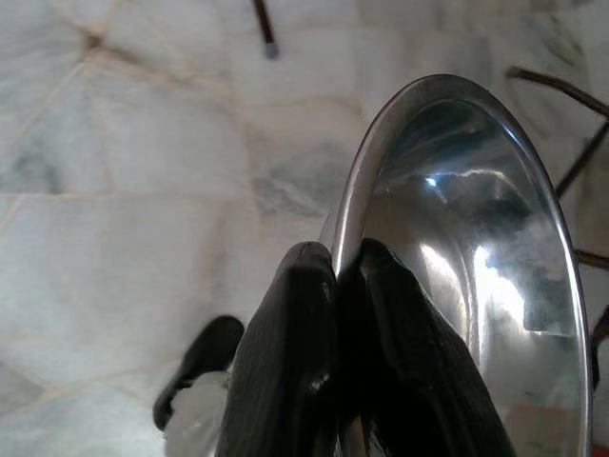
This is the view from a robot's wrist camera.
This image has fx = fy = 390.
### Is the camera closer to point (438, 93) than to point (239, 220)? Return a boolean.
True

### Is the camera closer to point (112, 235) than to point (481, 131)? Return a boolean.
False

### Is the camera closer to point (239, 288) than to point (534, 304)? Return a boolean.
False

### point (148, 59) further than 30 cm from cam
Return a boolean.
True

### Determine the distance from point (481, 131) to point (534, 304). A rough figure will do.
It comes to 10 cm.

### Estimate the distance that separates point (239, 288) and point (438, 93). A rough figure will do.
About 58 cm, straight-line.

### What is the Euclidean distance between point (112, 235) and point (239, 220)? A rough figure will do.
About 21 cm.

